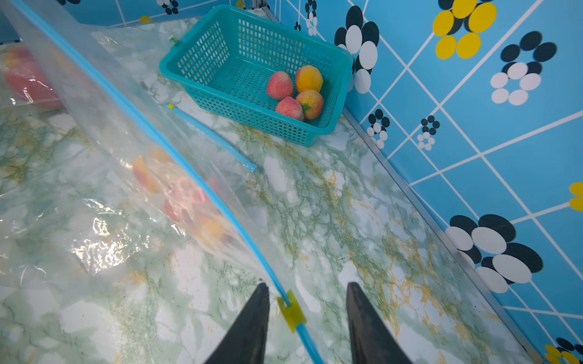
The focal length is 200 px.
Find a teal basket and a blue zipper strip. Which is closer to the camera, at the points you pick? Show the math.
Teal basket: at (223, 61), depth ≈ 54.3 cm
Blue zipper strip: at (187, 118), depth ≈ 45.8 cm
Depths: 45.8 < 54.3
Closer to the camera: blue zipper strip
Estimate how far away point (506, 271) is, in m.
0.388
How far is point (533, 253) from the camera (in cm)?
34.3
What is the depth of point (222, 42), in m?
0.520
